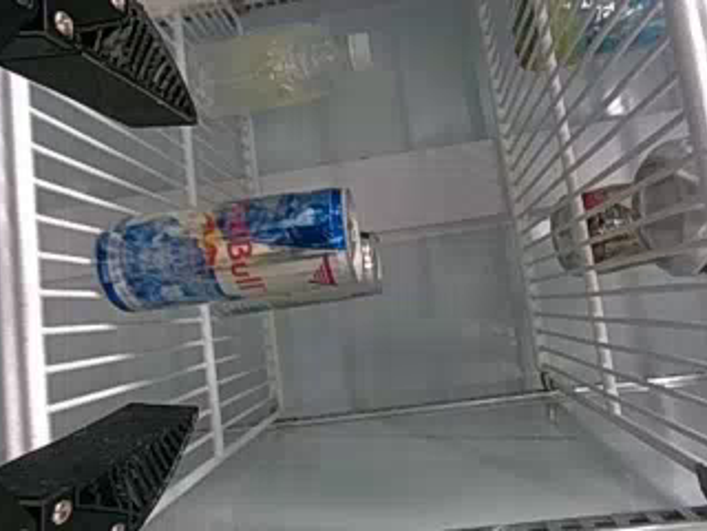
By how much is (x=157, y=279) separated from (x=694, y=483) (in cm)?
28.1

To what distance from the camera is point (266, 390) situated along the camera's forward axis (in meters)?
0.53

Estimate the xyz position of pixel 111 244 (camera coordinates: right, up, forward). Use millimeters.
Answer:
(-123, 11, 248)

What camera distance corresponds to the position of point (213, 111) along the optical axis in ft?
1.39

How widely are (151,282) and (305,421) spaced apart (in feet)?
0.97

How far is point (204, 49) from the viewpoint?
0.40m

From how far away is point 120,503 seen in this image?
127 millimetres

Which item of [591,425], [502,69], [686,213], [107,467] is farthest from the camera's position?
[502,69]

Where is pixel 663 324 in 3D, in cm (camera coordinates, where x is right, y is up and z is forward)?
(14.9, -2.8, 22.3)

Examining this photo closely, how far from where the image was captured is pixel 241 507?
282 mm

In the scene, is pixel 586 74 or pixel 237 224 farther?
pixel 586 74

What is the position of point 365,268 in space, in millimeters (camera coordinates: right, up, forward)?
(9, -2, 362)

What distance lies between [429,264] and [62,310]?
1.358ft

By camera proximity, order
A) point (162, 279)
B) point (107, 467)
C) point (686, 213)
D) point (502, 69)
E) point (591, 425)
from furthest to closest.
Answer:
1. point (502, 69)
2. point (591, 425)
3. point (162, 279)
4. point (686, 213)
5. point (107, 467)

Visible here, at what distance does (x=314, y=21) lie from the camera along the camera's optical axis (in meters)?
0.56

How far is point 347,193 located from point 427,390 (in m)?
0.33

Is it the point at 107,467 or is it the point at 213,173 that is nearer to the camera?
the point at 107,467

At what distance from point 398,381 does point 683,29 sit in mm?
424

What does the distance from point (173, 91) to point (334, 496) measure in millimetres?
232

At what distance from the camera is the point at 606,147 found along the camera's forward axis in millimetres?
501

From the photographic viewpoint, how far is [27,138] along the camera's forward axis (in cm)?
21.4

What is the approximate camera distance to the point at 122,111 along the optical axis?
0.523ft
